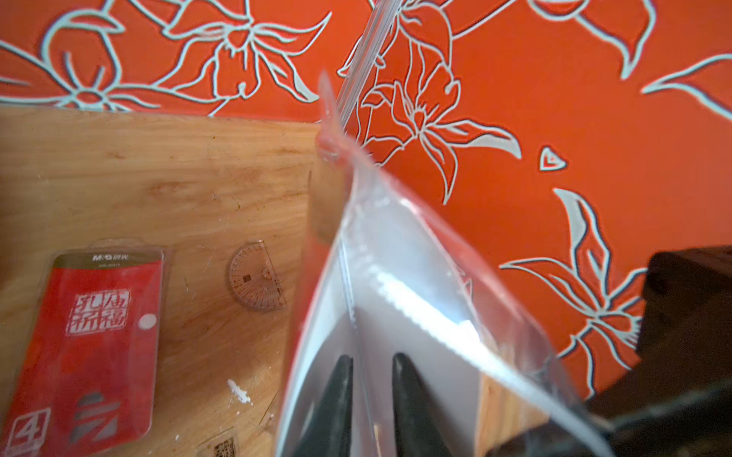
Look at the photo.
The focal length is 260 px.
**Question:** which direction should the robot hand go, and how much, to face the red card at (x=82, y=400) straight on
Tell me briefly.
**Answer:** You'd go 22.0 centimeters left and 11.5 centimeters down.

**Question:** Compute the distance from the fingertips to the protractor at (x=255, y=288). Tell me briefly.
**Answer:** 26.2 centimeters, roughly.

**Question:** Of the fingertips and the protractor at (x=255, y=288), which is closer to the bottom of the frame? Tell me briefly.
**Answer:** The fingertips are closer to the bottom edge than the protractor at (x=255, y=288).

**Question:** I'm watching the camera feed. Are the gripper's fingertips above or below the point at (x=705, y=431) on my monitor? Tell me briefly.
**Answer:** In the photo, the gripper's fingertips are above the point at (x=705, y=431).

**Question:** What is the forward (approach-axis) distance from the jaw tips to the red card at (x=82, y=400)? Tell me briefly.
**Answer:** About 5.5 centimeters, forward only.

